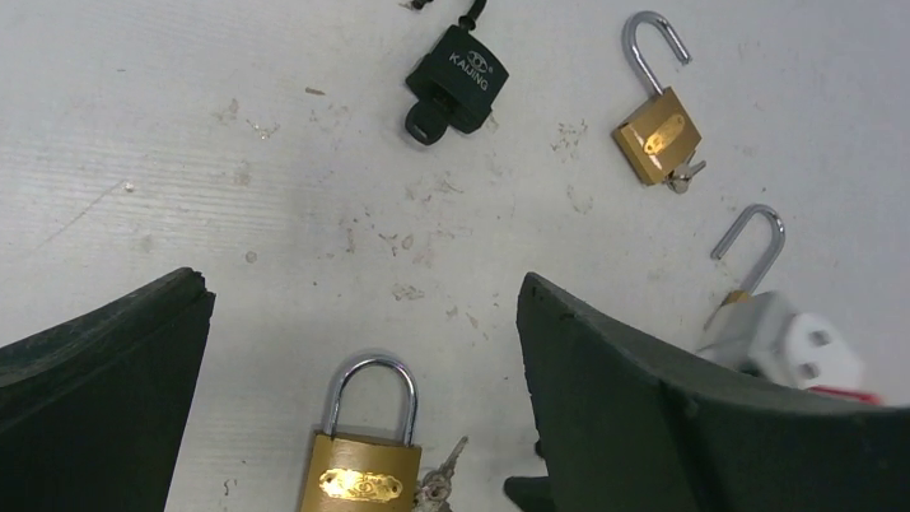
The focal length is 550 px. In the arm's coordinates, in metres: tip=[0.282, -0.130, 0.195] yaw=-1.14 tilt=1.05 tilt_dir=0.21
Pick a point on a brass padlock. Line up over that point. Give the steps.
Brass padlock: pixel (656, 135)
Going straight down, the gripper lands at: (261, 282)
Gap right in the image ≈ 0.288 m
Gap up in the image ≈ 0.112 m
Image right, in the arm's axes = (cos(yaw), sin(yaw)) = (cos(-1.14), sin(-1.14)) = (0.418, -0.909)
Image up, in the arm's axes = (-sin(yaw), cos(yaw)) = (0.909, 0.418)
Move = gap right × image right + gap up × image up = 0.288 × (0.418, -0.909) + 0.112 × (0.909, 0.418) = (0.222, -0.215) m
New position = tip + move = (0.282, -0.130) + (0.222, -0.215) = (0.504, -0.345) m
Length of the move = √(0.222² + (-0.215)²) = 0.309 m
Lined up before moving (within 0.02 m)? 0.309 ≥ 0.02, so no
